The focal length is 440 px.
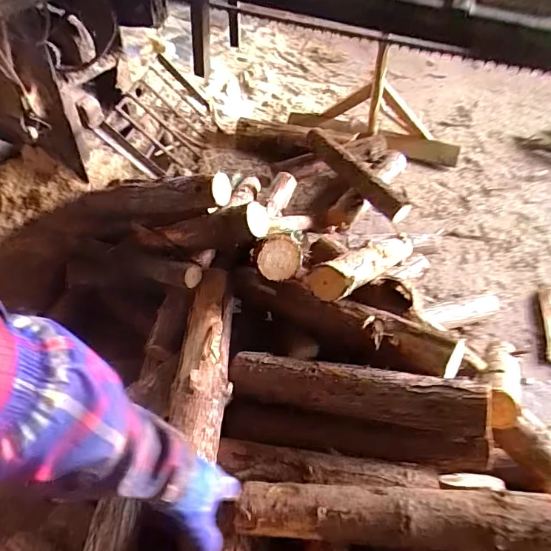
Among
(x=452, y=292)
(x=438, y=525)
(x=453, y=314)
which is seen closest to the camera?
(x=438, y=525)

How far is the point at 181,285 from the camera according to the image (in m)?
1.102

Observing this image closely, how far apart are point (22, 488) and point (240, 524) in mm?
635

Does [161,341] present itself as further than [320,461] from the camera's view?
Yes

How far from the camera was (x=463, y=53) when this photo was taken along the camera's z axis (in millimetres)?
1084

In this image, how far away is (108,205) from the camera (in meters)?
1.363

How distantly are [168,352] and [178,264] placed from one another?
21.8 centimetres

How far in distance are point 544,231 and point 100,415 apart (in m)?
2.059

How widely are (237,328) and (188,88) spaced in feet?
5.749

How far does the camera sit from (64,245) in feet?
4.787

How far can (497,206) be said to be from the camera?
6.471 ft

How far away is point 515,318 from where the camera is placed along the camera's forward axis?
151.8cm

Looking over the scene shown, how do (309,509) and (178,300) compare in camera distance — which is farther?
(178,300)

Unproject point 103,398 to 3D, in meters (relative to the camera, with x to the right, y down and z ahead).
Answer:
(-0.131, 0.093, 0.333)

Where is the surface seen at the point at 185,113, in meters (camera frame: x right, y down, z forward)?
(-0.437, -0.786, 2.127)

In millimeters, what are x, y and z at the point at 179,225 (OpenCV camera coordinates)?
(-259, -135, 1182)

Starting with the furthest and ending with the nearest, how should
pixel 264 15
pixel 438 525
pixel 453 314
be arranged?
pixel 453 314, pixel 264 15, pixel 438 525

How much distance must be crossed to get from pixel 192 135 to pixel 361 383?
5.333ft

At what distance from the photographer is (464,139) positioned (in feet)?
8.035

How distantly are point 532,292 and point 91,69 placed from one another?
72.68 inches

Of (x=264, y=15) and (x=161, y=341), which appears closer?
(x=161, y=341)

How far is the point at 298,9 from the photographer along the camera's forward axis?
1155 millimetres

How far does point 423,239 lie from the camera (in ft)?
5.549
